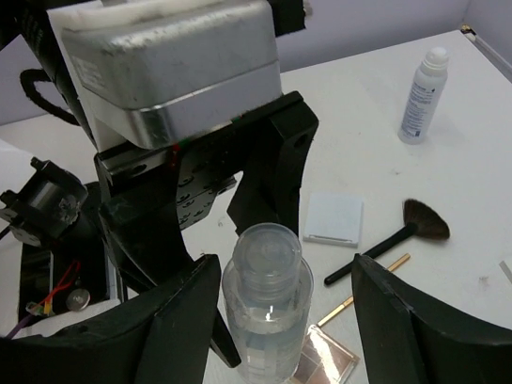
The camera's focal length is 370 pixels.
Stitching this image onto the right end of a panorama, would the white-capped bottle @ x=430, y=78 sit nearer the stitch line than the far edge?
no
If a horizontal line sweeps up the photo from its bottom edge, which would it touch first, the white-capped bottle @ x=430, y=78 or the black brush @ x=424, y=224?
the black brush
